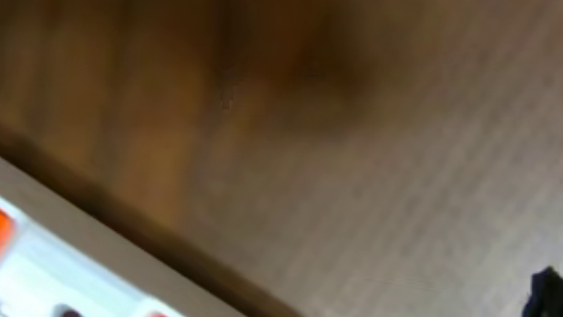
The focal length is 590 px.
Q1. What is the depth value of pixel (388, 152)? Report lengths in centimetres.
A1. 14.1 centimetres

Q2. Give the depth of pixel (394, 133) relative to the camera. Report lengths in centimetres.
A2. 14.0 centimetres

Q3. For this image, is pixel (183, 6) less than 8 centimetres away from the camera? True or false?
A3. false

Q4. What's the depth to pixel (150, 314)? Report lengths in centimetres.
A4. 13.5 centimetres

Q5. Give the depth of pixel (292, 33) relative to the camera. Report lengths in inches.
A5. 5.3 inches

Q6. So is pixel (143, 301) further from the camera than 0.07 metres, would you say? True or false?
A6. true

